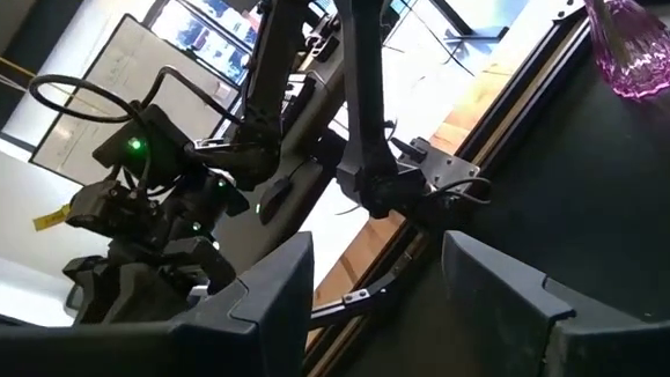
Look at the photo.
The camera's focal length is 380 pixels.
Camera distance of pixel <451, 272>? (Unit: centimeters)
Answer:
roughly 9.8 cm
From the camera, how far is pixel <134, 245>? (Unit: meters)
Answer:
roughly 0.320 m
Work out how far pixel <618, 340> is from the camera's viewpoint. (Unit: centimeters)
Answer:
roughly 4.6 cm
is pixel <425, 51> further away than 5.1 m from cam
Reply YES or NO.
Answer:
NO
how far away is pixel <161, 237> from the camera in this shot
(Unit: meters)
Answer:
roughly 0.336 m
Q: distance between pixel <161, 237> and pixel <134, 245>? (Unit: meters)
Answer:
roughly 0.022 m
